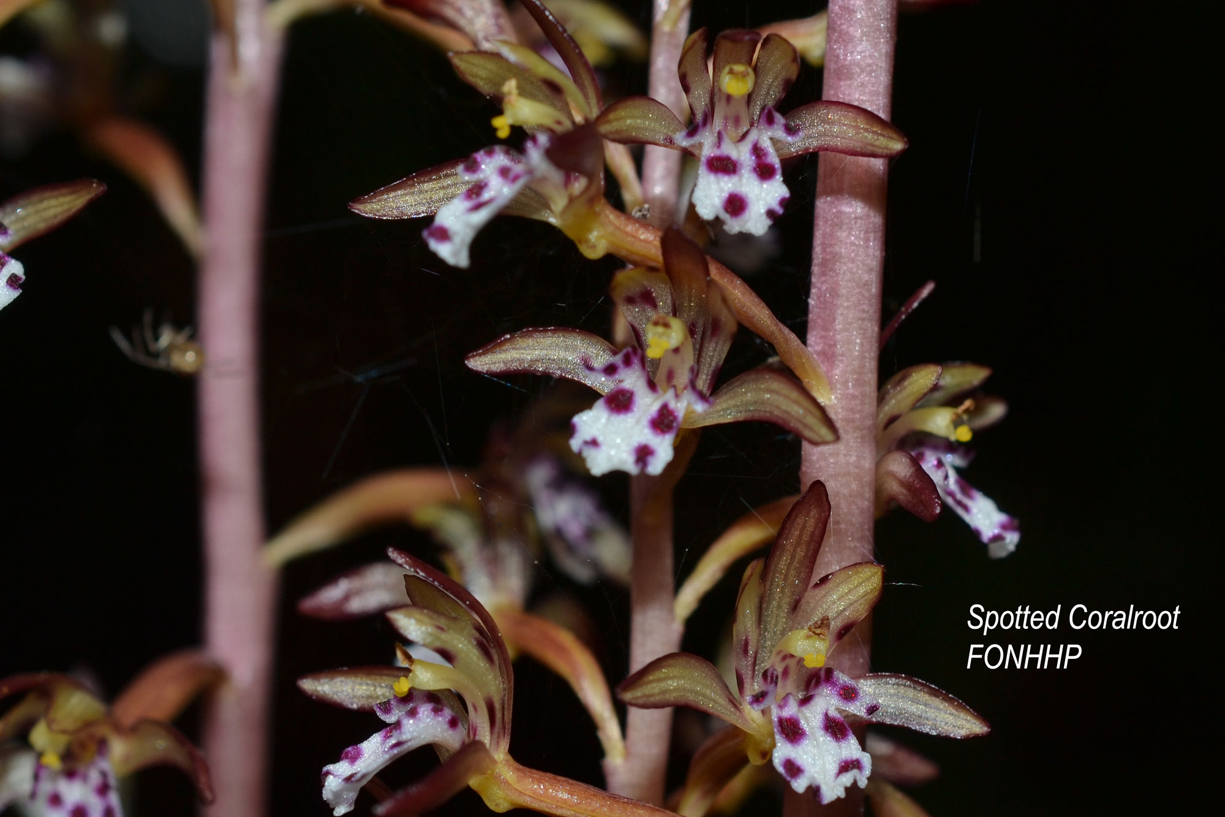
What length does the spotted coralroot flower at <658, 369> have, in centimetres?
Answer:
1.4 centimetres
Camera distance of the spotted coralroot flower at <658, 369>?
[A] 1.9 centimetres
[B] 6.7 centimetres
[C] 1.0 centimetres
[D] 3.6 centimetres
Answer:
B
